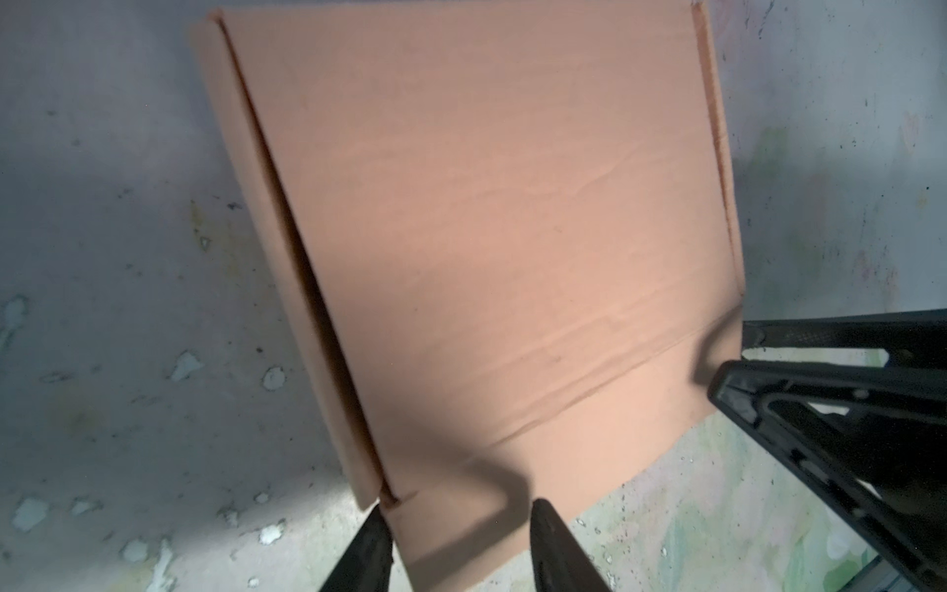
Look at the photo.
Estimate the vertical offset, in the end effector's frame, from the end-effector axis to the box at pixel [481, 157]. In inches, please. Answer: up by 3.3 inches
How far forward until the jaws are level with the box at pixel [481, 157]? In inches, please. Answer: approximately 1.3 inches
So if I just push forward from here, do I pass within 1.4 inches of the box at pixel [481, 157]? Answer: no
